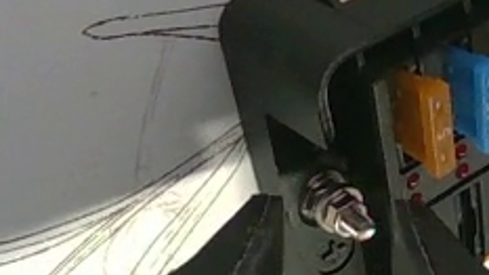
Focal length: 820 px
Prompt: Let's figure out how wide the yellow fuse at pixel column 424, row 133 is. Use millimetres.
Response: My estimate is 10 millimetres.

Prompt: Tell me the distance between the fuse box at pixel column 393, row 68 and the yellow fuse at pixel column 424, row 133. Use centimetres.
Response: roughly 1.3 centimetres

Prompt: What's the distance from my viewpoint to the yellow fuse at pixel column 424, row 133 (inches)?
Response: It's about 5.7 inches away.

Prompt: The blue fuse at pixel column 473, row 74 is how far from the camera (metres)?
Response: Roughly 0.146 metres from the viewpoint.

